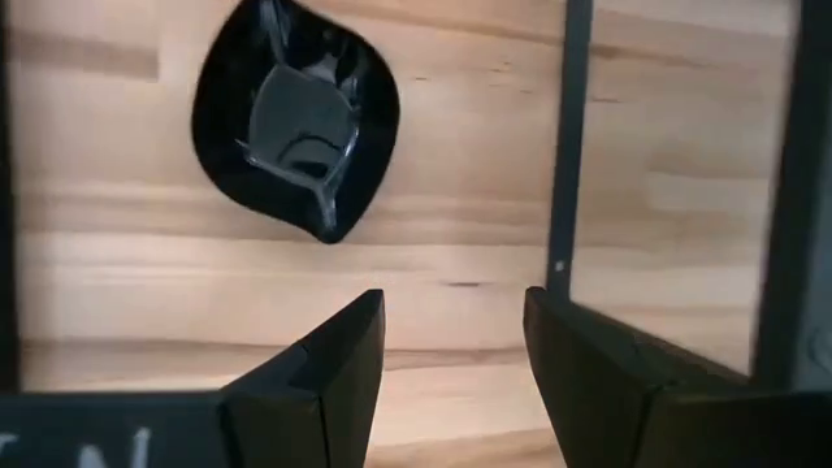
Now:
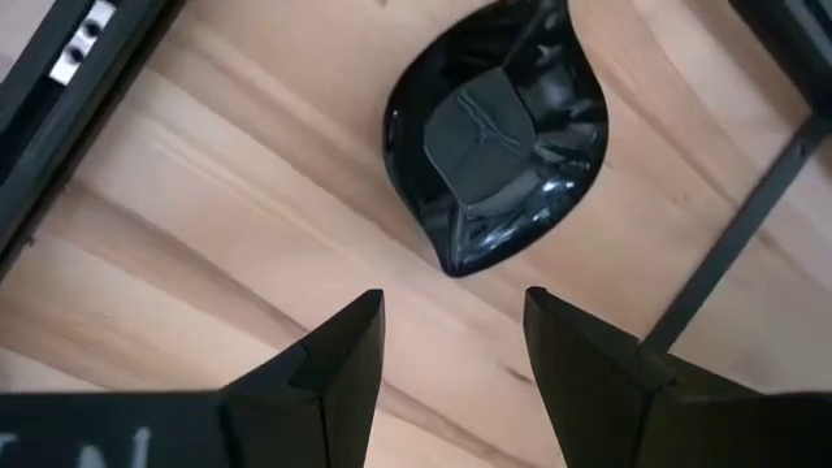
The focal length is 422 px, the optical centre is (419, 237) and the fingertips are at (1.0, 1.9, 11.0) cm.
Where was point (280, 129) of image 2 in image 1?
[146, 215]
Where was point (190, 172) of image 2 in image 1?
[106, 285]
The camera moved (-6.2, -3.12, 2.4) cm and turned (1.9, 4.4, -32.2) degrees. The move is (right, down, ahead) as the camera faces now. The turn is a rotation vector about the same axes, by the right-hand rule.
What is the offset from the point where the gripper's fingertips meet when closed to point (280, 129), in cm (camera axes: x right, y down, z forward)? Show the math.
Match in image 1: (146, 215)
Lens distortion: small
With the camera's turn undone = (146, 215) rotated by (-1.9, -4.4, 32.2) degrees = (155, 70)
Disparity in x = 155 - 280 = -125 px
Pixels from centre = 155 - 419 = -264 px
Depth = (focal length * move right - pixels from centre * move ahead) / disparity = (422 * (-6.2) - (-264) * 2.4) / (-125) = (-2616.4 - (-633.6)) / (-125) = -1982.8 / (-125) = 15.9 cm
Right of the camera = (x - centre x) * depth / focal length = (280 - 419) * 15.9 / 422 = -5.2 cm
Down from the camera = (y - centre y) * depth / focal length = (129 - 237) * 15.9 / 422 = -4.1 cm
From the fingertips = (right, down, depth) - fingertips = (-5.2, -4.1, 15.9) - (1.0, 1.9, 11.0) = (-6.2, -6.0, 4.9) cm
Between the fingers? no
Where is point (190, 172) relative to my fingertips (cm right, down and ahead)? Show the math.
Match in image 1: (106, 285)
Lens distortion: small
With the camera's turn undone = (106, 285) rotated by (-1.9, -4.4, 32.2) degrees = (76, 108)
Disparity in x = 76 - 190 = -114 px
Pixels from centre = 76 - 419 = -343 px
Depth = (focal length * move right - pixels from centre * move ahead) / disparity = (422 * (-6.2) - (-343) * 2.4) / (-114) = (-2616.4 - (-823.2)) / (-114) = -1793.2 / (-114) = 15.7 cm
Right of the camera = (x - centre x) * depth / focal length = (190 - 419) * 15.7 / 422 = -8.5 cm
Down from the camera = (y - centre y) * depth / focal length = (172 - 237) * 15.7 / 422 = -2.4 cm
From the fingertips = (right, down, depth) - fingertips = (-8.5, -2.4, 15.7) - (1.0, 1.9, 11.0) = (-9.5, -4.3, 4.7) cm
Between the fingers? no
